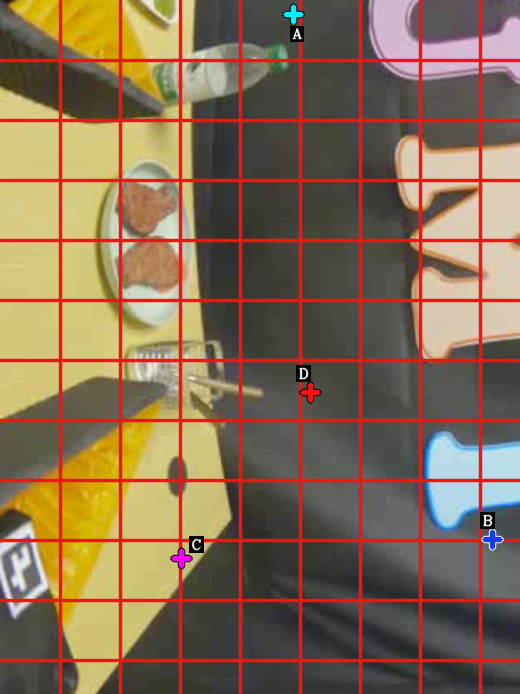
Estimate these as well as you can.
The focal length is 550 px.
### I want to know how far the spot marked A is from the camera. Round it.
86 cm

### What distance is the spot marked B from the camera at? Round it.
86 cm

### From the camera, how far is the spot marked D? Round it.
94 cm

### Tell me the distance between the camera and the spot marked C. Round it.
81 cm

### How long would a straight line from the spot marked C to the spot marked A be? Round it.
95 cm

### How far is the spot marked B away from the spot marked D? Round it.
46 cm

